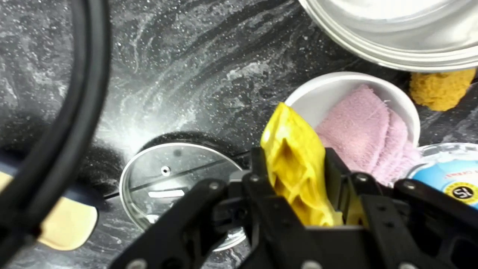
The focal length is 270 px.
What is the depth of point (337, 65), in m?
0.25
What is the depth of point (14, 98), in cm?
29.4
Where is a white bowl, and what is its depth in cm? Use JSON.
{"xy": [315, 93], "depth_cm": 24.0}
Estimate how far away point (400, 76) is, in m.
0.24
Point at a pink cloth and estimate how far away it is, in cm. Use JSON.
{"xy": [358, 128], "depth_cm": 24.0}
